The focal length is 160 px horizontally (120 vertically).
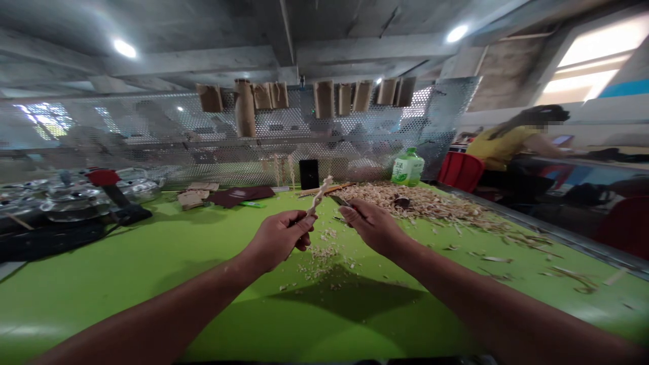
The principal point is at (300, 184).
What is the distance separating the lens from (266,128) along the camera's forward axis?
550.4 centimetres

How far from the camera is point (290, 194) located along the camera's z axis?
2.186ft

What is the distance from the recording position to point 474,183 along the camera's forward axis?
4.199ft

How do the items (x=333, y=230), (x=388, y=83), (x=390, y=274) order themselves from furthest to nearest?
(x=388, y=83)
(x=333, y=230)
(x=390, y=274)

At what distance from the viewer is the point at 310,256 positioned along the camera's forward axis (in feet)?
1.101

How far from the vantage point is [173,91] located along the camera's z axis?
494.7cm

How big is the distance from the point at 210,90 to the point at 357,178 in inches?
28.84

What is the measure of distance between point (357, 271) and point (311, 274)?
0.085 m

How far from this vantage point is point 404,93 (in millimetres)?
575

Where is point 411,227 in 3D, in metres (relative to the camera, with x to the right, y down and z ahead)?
(0.283, 0.145, 0.412)

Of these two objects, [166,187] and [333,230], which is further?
[166,187]

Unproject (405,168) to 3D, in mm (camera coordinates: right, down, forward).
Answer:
(414, -90, 641)

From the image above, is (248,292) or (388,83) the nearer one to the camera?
(248,292)

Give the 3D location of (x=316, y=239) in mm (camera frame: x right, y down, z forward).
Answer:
(36, 174, 385)

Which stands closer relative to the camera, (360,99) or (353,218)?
(353,218)

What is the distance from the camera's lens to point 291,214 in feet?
0.846

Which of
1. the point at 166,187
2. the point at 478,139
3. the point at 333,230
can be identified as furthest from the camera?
the point at 478,139

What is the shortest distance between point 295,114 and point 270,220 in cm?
488.5

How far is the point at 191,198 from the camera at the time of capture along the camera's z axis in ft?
1.993

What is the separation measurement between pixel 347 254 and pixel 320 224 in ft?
0.429

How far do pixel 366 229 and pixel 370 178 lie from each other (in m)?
0.630

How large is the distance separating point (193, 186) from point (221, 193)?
179mm

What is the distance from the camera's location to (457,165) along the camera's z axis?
1351 mm
